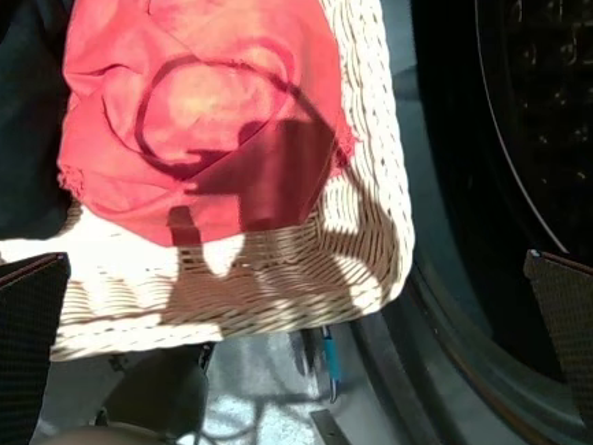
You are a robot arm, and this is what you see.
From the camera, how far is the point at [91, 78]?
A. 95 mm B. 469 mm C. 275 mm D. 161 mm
C.
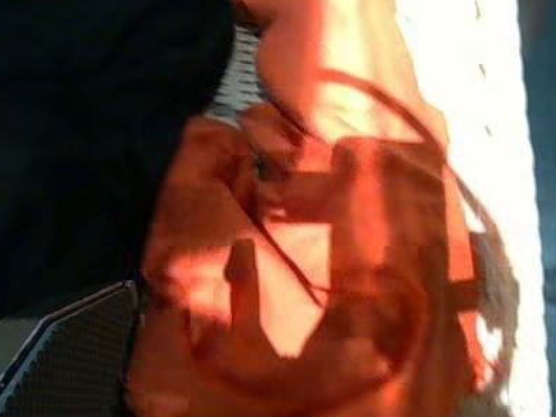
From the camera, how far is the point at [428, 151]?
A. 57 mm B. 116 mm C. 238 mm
C.
